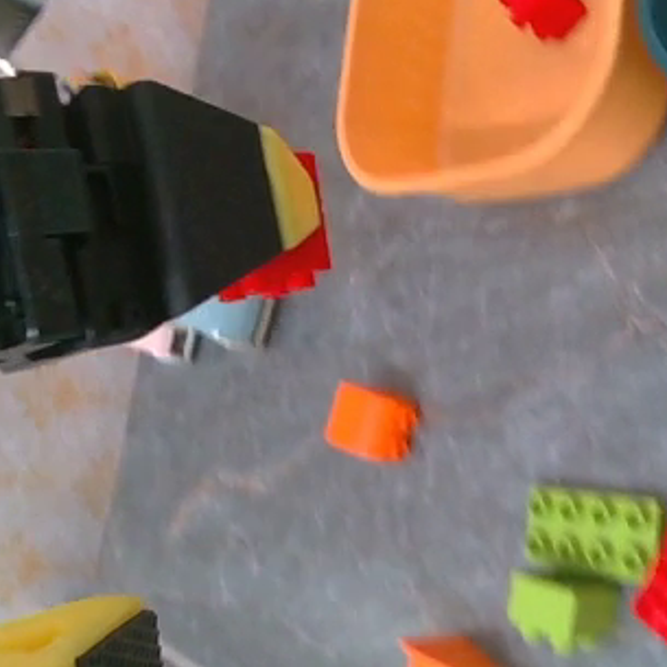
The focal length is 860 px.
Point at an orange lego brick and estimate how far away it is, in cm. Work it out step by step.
Position in the image: (370, 420)
Opposite edges: (330, 411), (409, 436)
Span in pixels = √((409 − 330)² + (436 − 411)²) = 83 px
Real span ≈ 4.3 cm
Depth = focal length × real span ÷ span in pixels = 860 × 4.3 ÷ 83 = 44.6 cm
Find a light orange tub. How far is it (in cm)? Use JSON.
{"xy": [466, 108], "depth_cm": 45.0}
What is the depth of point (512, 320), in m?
0.409
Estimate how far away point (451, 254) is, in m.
0.446
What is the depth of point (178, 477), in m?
0.596
